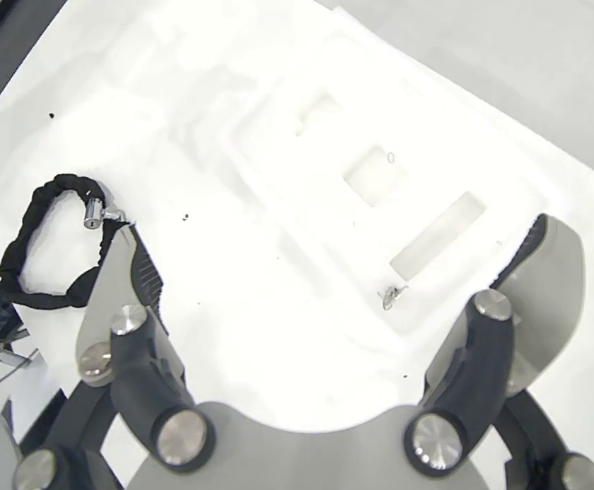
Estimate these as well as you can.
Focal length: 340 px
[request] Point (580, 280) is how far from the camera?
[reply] That's 0.081 metres.
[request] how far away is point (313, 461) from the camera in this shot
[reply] About 0.060 metres.
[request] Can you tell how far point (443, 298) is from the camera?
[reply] Around 0.291 metres.
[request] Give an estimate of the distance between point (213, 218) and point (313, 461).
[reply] They're about 0.376 metres apart.
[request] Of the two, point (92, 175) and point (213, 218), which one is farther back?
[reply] Point (92, 175) is more distant.
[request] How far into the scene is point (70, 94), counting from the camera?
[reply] 0.521 metres or so.
